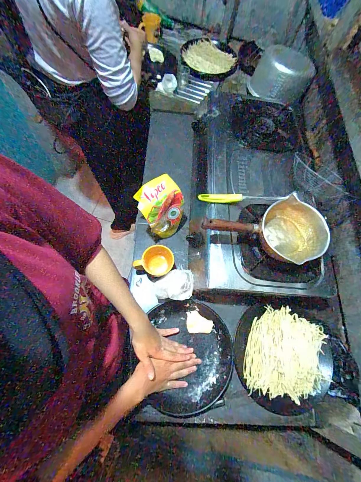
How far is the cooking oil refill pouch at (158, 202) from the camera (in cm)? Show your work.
Endpoints: (147, 182), (175, 232)
Physical size ≈ 17.0 cm
Size in the image = √((175 - 147)² + (232 - 182)²) = 57 px
Focal length ≈ 220 px
Distance from the camera = focal length · physical size / size in the image = 220 · 17.0 / 57 = 65.6 cm
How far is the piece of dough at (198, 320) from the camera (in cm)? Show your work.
Endpoints: (186, 323), (213, 323)
Physical size ≈ 7.3 cm
Size in the image = 213 - 186 = 27 px
Distance from the camera = focal length · physical size / size in the image = 220 · 7.3 / 27 = 59.5 cm
